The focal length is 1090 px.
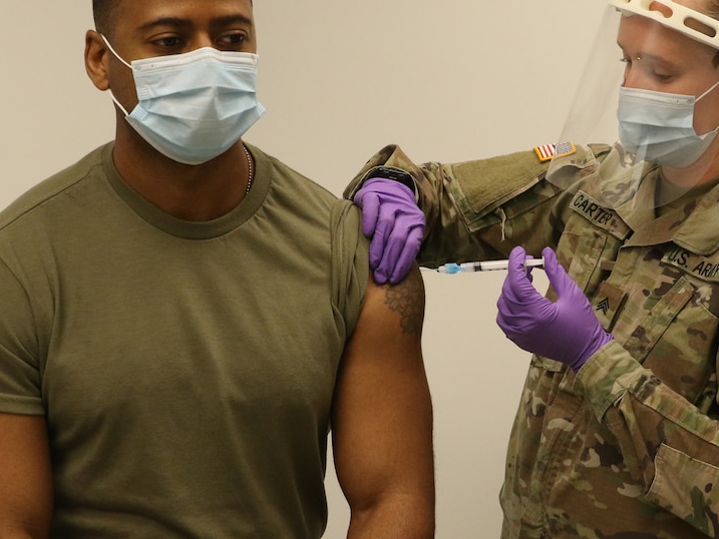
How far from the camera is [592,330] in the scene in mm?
1632

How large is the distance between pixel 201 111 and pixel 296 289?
288 millimetres

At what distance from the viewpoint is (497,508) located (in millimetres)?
2915

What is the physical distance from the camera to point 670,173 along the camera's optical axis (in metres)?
1.77

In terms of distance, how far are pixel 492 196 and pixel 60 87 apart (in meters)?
1.58

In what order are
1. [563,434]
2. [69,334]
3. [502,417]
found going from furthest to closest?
[502,417], [563,434], [69,334]

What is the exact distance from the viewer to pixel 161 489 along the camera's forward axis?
1522 mm

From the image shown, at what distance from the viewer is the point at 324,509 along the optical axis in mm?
1697

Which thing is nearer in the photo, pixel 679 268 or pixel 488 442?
pixel 679 268

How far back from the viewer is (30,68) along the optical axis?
117 inches

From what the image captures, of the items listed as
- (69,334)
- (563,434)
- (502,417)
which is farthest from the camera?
(502,417)

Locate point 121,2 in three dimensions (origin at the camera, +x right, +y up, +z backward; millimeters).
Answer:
(-331, 372, -1524)

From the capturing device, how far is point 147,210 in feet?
5.11

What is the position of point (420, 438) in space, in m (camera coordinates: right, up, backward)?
(0.09, -0.25, -1.64)

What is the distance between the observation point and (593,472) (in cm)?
171

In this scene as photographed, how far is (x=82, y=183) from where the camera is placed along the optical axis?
1572mm

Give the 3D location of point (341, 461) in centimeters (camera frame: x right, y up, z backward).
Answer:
(-3, -29, -163)

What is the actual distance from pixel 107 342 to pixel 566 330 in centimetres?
66

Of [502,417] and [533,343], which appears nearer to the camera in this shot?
[533,343]

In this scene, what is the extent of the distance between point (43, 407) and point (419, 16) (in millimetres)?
1774

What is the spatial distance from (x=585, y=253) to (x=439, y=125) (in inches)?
46.1

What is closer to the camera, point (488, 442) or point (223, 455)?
point (223, 455)

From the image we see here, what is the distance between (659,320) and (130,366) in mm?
785
